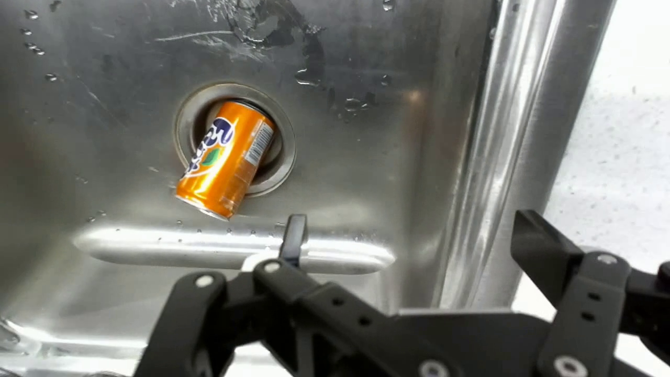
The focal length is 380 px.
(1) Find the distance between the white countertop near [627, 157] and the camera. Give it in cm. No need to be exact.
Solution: Roughly 23 cm.
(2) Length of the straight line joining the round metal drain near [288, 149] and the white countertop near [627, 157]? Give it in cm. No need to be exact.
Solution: Roughly 25 cm.
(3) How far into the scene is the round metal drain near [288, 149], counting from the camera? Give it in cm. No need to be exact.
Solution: Roughly 35 cm.
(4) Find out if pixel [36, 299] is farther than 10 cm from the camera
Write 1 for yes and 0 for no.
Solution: 1
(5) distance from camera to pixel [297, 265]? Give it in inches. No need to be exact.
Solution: Roughly 5 in.
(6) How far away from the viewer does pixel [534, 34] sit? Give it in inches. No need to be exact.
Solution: Roughly 7 in.
